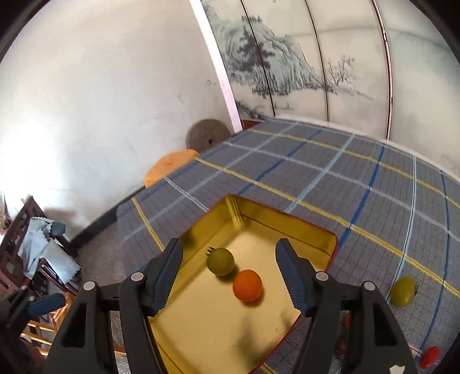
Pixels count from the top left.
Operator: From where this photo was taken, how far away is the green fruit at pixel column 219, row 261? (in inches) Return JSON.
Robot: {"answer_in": 8.2}
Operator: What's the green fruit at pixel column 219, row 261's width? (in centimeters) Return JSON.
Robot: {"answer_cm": 3.6}
